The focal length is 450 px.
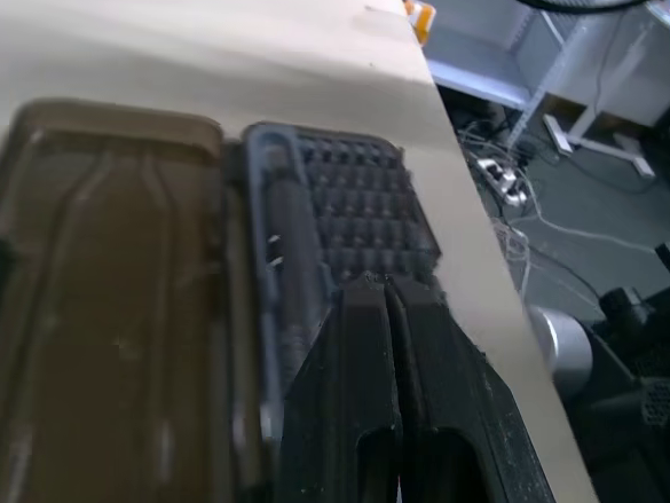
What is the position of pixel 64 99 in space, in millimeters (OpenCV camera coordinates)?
(-117, -66, 194)

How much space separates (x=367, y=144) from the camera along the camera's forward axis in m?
0.218

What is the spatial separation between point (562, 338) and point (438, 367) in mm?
303

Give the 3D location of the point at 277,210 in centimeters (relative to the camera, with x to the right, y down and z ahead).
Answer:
(-2.1, -1.5, 16.8)

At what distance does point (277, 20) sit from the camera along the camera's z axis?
1.018 feet

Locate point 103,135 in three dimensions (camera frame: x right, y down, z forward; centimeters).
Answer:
(-9.5, -4.8, 18.6)

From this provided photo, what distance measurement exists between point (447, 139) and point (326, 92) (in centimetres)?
7.8

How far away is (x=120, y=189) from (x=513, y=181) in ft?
3.977

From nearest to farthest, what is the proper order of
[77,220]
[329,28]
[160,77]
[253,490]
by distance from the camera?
1. [253,490]
2. [77,220]
3. [160,77]
4. [329,28]

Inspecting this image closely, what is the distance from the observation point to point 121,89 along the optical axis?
210mm

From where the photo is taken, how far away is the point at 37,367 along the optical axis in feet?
0.400

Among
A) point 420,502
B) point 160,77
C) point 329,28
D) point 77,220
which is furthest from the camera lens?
point 329,28

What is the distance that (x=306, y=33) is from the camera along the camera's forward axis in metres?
0.309

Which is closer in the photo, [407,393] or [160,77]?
[407,393]

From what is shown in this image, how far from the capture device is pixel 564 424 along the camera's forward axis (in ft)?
0.546

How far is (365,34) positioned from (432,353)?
0.324 m

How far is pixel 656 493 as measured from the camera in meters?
0.229

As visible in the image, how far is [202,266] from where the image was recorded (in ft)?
0.520

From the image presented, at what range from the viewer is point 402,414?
6.1 cm

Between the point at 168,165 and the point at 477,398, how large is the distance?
160 mm

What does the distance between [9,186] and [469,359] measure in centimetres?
16.6

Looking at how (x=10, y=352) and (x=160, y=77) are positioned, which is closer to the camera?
(x=10, y=352)

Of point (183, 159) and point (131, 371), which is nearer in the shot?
point (131, 371)
